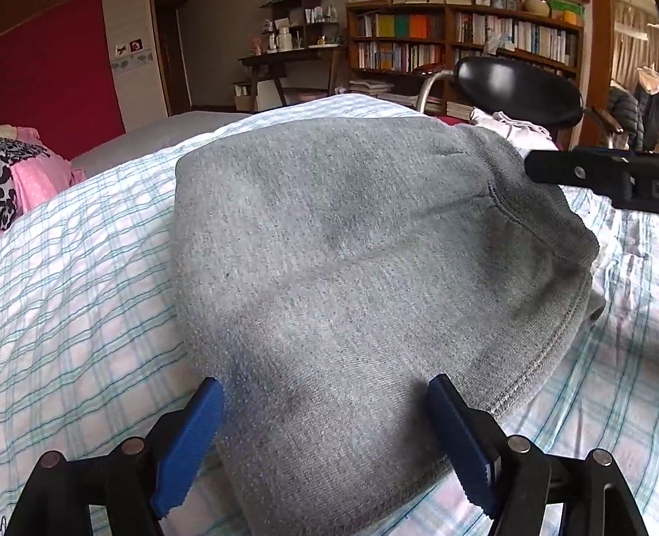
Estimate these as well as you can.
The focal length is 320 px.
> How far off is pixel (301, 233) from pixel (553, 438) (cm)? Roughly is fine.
17 cm
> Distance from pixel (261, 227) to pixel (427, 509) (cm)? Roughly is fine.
15 cm
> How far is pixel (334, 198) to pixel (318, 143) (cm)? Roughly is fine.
4 cm
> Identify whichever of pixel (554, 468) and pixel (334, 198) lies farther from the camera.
pixel (334, 198)
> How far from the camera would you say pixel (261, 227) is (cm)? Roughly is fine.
16 cm
